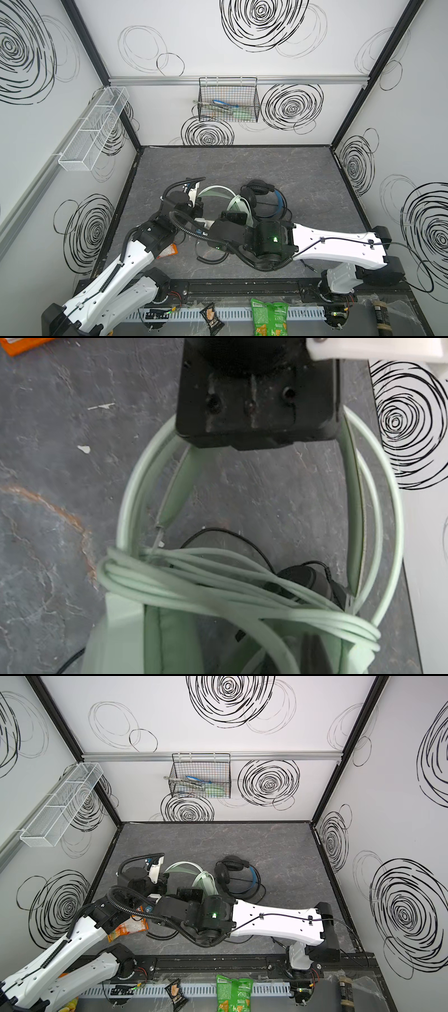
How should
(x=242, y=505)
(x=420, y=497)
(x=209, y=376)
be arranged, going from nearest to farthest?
(x=209, y=376) → (x=242, y=505) → (x=420, y=497)

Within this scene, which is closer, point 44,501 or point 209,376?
point 209,376

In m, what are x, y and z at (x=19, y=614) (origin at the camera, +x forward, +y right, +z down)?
(0.317, -0.164, 0.081)

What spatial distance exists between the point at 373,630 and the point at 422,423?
0.634 meters

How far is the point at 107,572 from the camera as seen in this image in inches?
5.21

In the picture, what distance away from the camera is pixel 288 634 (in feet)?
0.394

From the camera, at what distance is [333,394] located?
106 millimetres

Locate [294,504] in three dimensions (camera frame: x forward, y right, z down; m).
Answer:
(0.488, 0.114, -0.002)

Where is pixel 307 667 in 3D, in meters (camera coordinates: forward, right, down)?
(0.079, 0.021, 0.037)

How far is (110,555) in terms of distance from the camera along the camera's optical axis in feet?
0.443

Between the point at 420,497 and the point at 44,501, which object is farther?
the point at 420,497

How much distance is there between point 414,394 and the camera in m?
0.598

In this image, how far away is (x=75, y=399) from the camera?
33.8 cm

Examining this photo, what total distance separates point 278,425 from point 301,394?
0.014 metres

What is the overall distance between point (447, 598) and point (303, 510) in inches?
17.16

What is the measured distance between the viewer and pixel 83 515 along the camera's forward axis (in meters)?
0.341

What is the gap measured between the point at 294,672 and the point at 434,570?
73.5cm

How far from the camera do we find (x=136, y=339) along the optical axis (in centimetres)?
36.7

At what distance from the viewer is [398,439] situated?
0.650 metres

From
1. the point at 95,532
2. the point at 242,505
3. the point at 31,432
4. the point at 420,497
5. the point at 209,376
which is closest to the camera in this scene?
the point at 209,376

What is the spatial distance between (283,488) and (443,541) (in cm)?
42.5

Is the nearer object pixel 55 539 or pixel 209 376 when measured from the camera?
pixel 209 376

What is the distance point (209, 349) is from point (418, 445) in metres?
0.669
